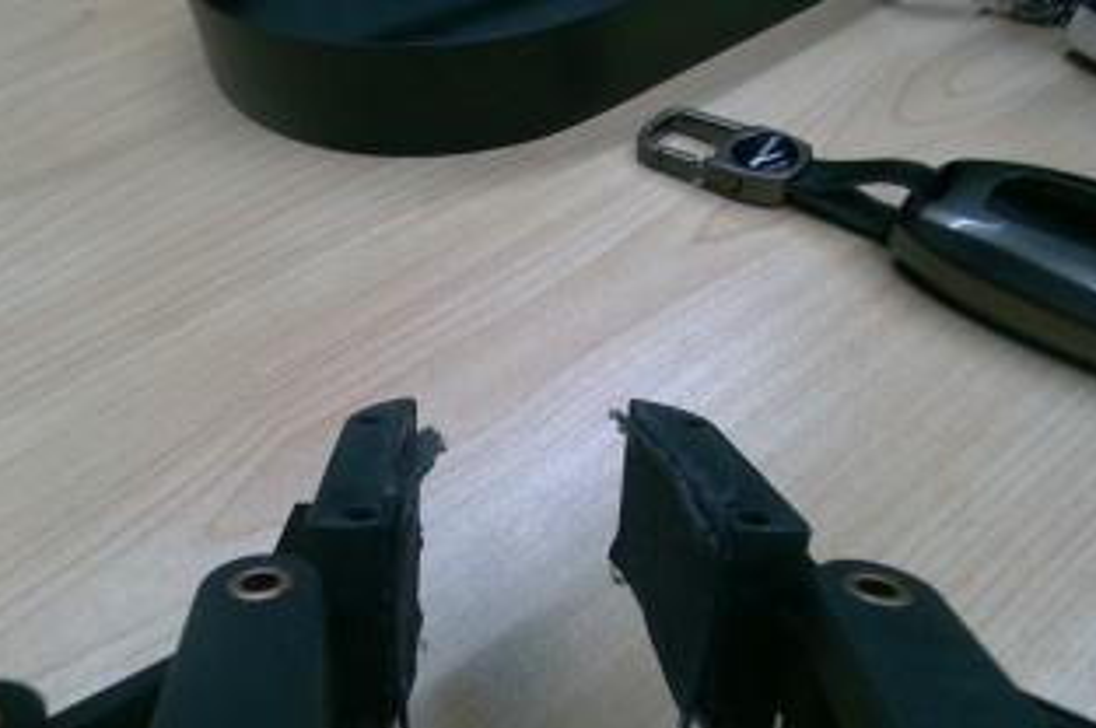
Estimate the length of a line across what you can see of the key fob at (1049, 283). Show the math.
Physical size ≈ 3.5 cm
Edges: (1031, 340), (1084, 181)
Apparent size = √((1084 − 1031)² + (340 − 181)²) = 168 px
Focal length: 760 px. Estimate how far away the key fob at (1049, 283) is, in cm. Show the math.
Depth = focal length × physical size / apparent size = 760 × 3.5 / 168 = 15.8 cm
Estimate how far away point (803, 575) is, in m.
0.07
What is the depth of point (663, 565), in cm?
8.7
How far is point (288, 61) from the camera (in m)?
0.19
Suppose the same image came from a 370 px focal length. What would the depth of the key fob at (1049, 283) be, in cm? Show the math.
Depth = focal length × physical size / apparent size = 370 × 3.5 / 168 = 7.7 cm
